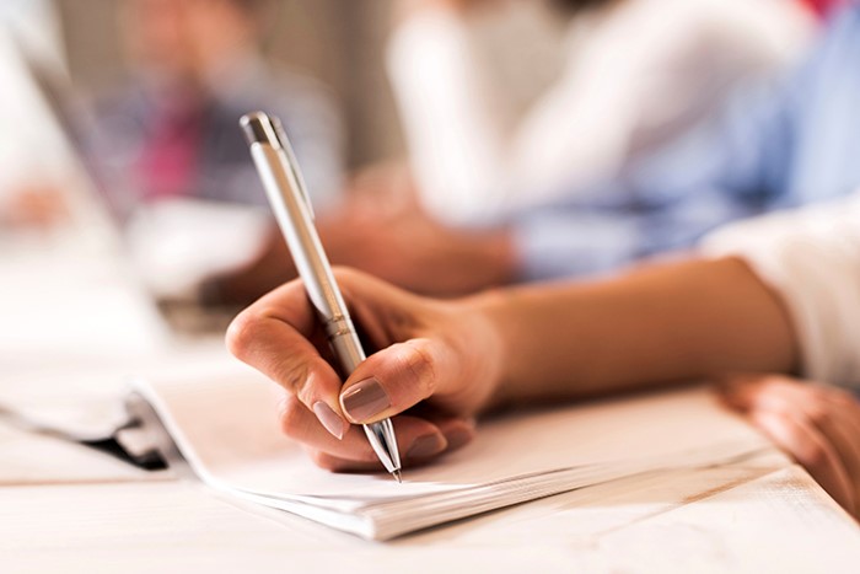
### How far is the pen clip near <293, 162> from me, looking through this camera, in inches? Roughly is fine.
Estimated at 18 in.

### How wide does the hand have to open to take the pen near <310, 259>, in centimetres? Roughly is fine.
Probably around 1 cm.

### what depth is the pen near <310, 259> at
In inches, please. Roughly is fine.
I'd say 18 in.

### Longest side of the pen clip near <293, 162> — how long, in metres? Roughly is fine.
0.04 m, roughly.

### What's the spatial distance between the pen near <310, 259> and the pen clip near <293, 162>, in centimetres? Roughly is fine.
About 4 cm.

